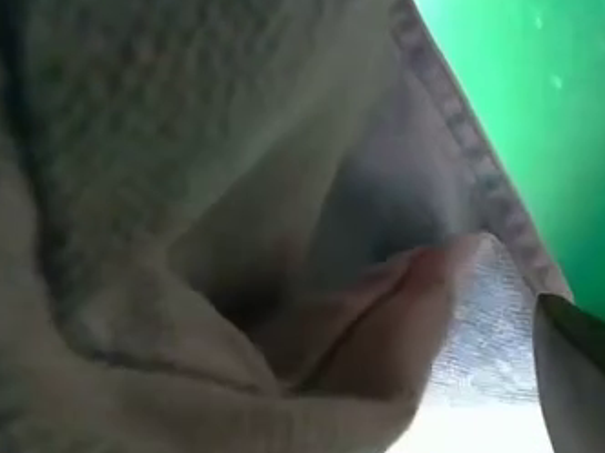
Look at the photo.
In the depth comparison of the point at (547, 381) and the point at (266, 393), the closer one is the point at (266, 393).
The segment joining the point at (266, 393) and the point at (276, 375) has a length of 8 mm.
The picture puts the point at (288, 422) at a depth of 61 mm.
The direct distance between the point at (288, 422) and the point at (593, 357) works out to 42 mm.
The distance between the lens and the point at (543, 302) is 97 mm.
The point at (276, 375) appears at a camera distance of 77 mm.
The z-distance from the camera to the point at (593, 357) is 74 mm.
